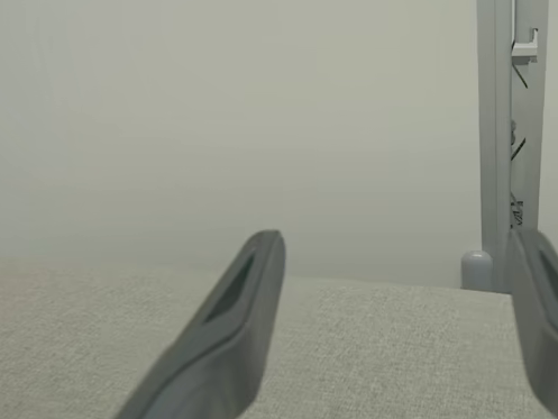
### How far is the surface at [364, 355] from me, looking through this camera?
32.7 cm

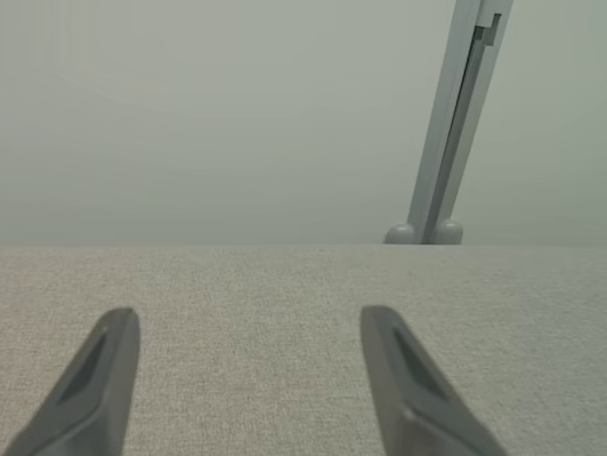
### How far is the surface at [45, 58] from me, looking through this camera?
60.6 cm

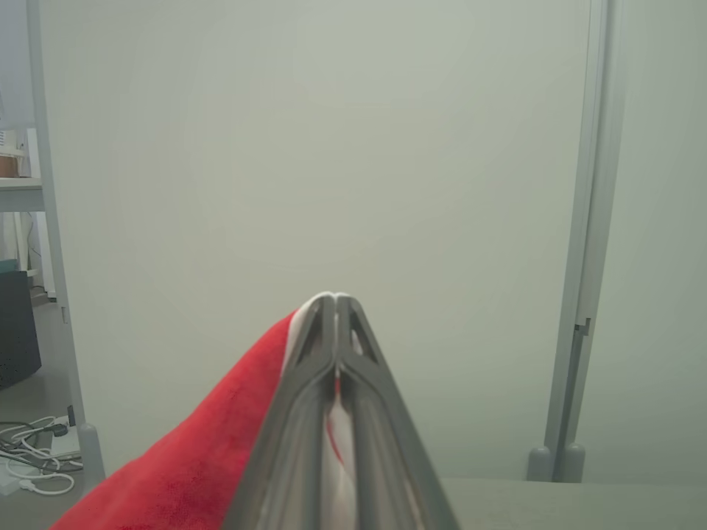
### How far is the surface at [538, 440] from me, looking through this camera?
70.5 cm

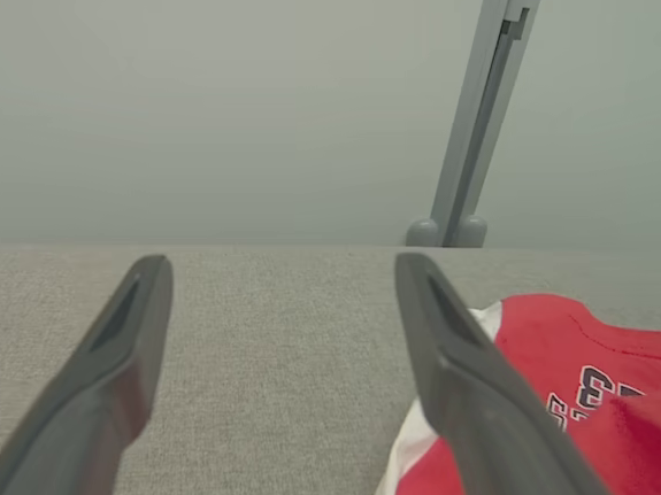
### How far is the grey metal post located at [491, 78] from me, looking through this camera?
66.8 cm

